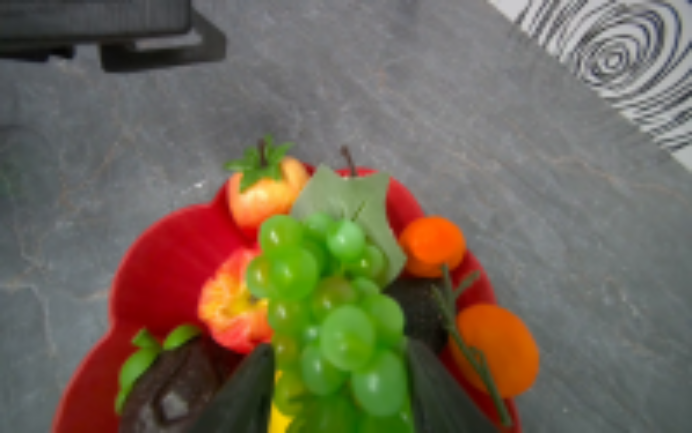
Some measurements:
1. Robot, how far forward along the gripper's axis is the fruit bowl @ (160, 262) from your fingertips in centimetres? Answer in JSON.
{"answer_cm": 7.5}
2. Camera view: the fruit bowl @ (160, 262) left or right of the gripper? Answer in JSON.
{"answer": "left"}
